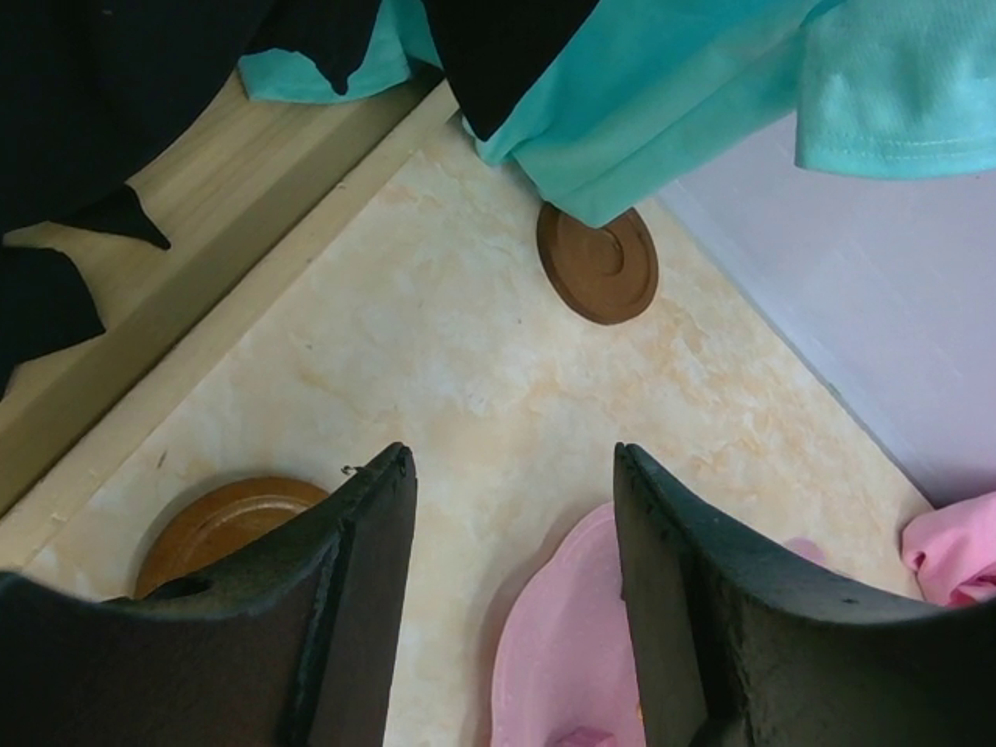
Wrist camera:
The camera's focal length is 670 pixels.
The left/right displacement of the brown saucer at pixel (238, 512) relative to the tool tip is 12.8 cm left.
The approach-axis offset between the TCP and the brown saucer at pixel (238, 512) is 6.9 cm.
